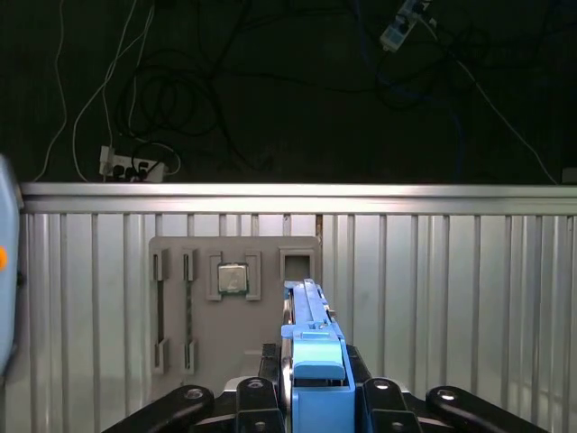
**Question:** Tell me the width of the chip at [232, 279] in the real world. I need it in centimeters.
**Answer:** 3.5 cm.

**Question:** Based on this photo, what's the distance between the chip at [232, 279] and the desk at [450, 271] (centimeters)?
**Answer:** 27.1 cm.

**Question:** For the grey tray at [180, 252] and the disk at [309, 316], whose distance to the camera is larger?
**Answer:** The grey tray.

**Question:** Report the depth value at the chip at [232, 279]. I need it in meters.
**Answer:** 0.421 m.

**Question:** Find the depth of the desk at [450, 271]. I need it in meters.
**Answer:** 0.445 m.

